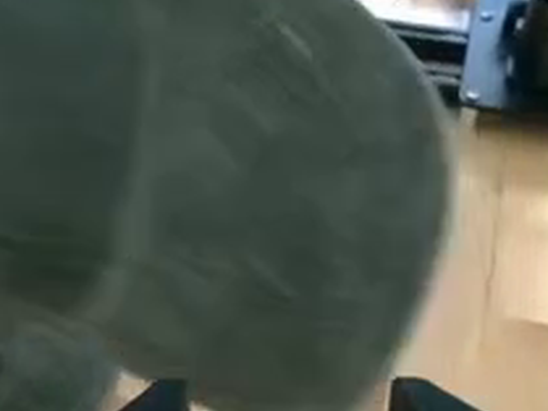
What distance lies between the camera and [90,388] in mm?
441

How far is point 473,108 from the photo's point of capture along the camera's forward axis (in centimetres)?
62.5

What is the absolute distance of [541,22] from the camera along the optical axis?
60.1 cm

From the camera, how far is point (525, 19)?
61.8cm

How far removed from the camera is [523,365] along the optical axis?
0.484 meters

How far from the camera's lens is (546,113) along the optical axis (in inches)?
24.19

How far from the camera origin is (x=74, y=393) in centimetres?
43.0

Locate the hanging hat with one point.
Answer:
[77, 187]
